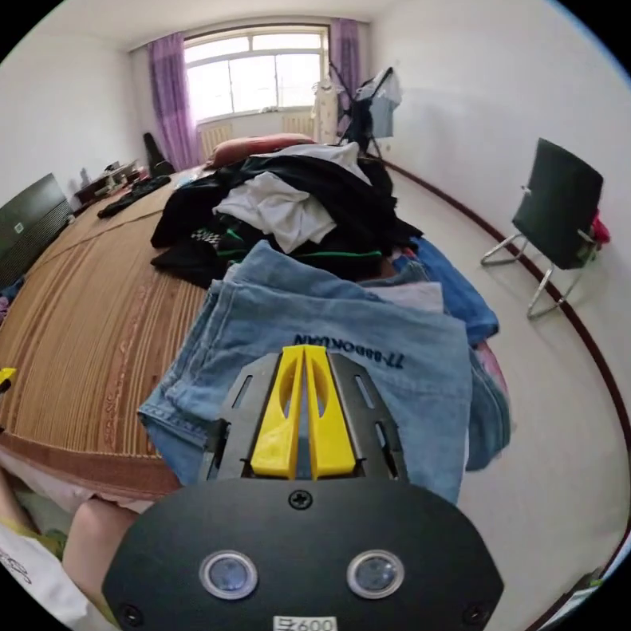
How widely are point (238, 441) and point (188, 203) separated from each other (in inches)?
25.89

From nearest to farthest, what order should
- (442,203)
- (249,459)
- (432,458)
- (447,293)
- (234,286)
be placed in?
1. (249,459)
2. (432,458)
3. (234,286)
4. (447,293)
5. (442,203)

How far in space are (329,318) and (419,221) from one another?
2.091 m

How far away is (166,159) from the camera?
2.396 meters

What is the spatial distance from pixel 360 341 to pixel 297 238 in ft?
0.786

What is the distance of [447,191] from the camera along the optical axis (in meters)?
2.201

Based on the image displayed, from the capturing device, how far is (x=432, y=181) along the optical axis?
7.696 feet

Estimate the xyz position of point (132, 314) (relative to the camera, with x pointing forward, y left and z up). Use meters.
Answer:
(0.401, 0.404, 0.006)

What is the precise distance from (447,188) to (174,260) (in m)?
2.881

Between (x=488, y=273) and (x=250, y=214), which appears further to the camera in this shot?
(x=488, y=273)

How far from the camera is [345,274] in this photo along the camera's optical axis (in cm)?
43.5

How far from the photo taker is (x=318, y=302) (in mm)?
298

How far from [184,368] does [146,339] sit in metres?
0.199

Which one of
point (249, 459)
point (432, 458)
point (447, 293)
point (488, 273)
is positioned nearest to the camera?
point (249, 459)

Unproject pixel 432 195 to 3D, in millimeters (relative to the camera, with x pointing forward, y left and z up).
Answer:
(2383, -1453, 1486)

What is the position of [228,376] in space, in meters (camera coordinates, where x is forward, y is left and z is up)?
(0.244, 0.100, -0.070)

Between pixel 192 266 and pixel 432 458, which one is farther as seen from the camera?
pixel 192 266

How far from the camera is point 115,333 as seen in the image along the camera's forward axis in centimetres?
36.7

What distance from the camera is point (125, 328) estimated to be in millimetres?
377

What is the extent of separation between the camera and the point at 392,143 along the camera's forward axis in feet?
8.732

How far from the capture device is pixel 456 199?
2.120m

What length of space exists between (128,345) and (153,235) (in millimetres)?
382
